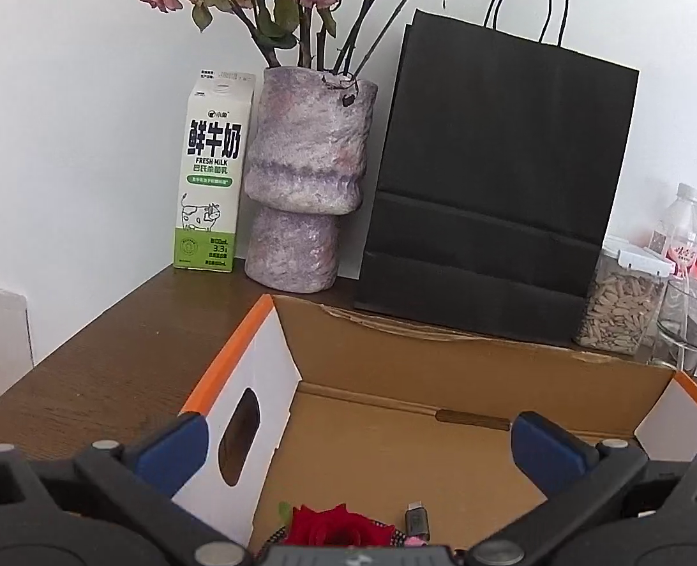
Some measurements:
- Euclidean distance the cardboard box at (467, 364) to the small grey adapter at (417, 522): 0.134 m.
- farther from viewpoint the cardboard box at (467, 364) vs the small grey adapter at (417, 522): The cardboard box.
- the surface at (671, 379) distance to camera: 0.317 m.
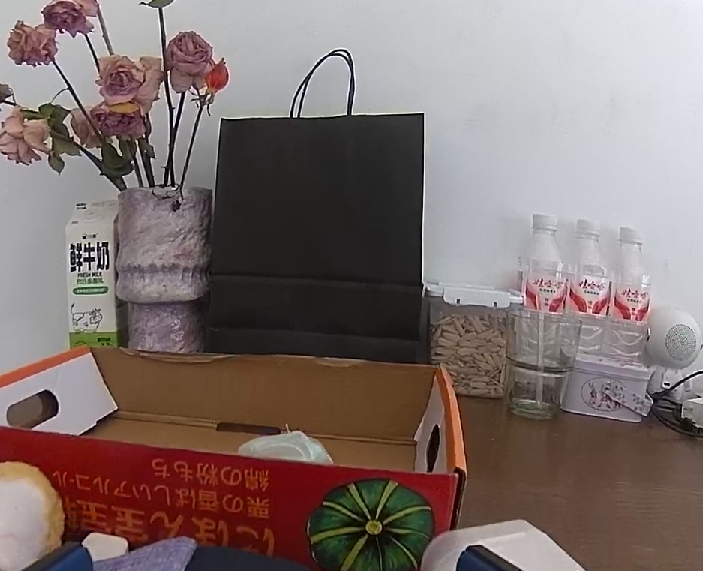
- Euclidean distance the surface at (243, 359) to the surface at (355, 234): 0.234 m.
- farther from viewpoint the seed jar at (469, 348) vs the red cardboard box at (201, 483): The seed jar.
- the surface at (243, 359) distance to camera: 0.474 m.
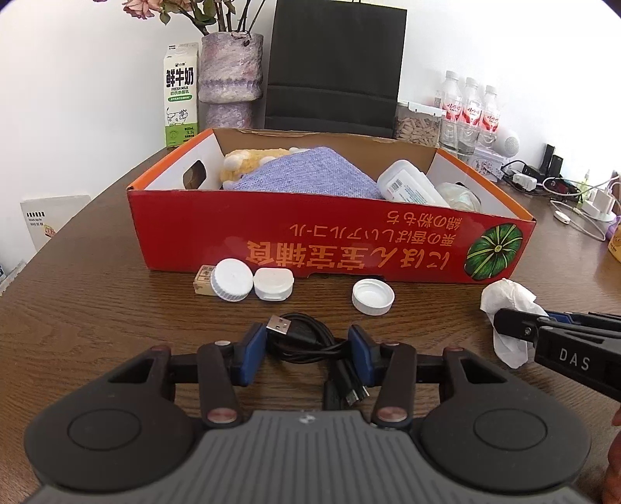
- Euclidean distance the tissue at (509, 303) to the surface at (398, 283): 0.091 m.
- farther from viewpoint the surface at (98, 247) vs the small wooden block at (204, 277): The surface at (98, 247).
- the surface at (97, 154) distance to camera: 0.627 m.
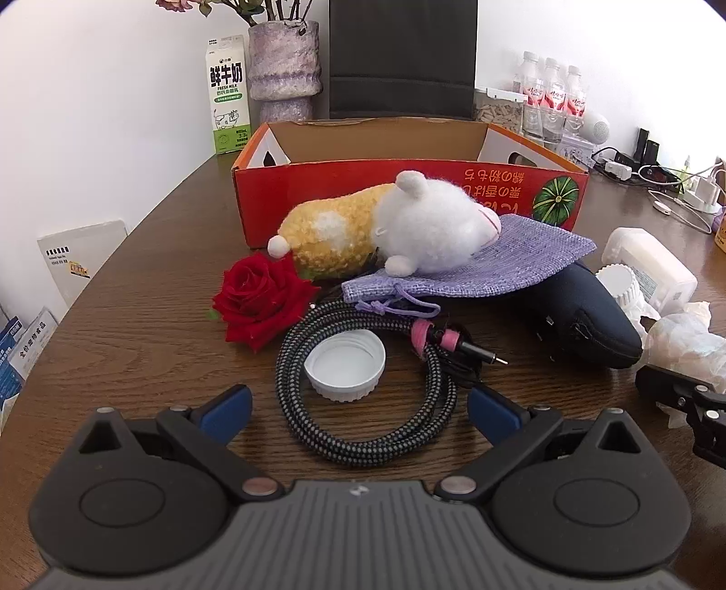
- Euclidean distance the surface at (259, 478) to the white bottle cap at (345, 363): 0.105 m.
- farther from viewpoint the surface at (133, 204) vs the red rose at (261, 300): The surface at (133, 204).
- the white bottle cap at (345, 363) distance to camera: 0.166 m.
